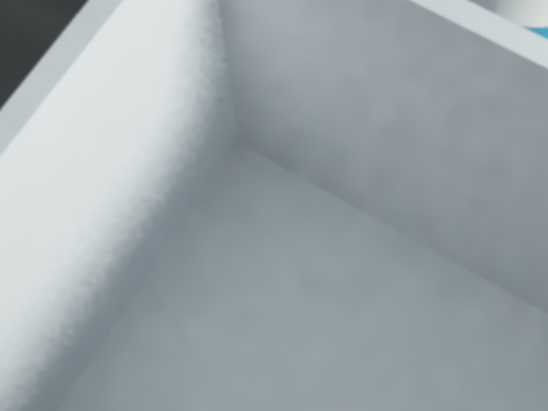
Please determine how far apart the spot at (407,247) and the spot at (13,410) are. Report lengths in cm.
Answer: I get 22.2 cm.
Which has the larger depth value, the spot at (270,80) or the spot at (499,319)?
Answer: The spot at (499,319) is deeper.
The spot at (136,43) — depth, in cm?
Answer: Maybe 32.0 cm.
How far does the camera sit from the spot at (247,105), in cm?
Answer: Estimated at 45.4 cm.
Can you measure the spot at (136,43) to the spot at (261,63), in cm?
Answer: ~9.2 cm
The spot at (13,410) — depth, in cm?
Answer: Estimated at 40.4 cm.
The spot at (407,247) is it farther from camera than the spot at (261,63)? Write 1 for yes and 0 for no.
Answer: 1
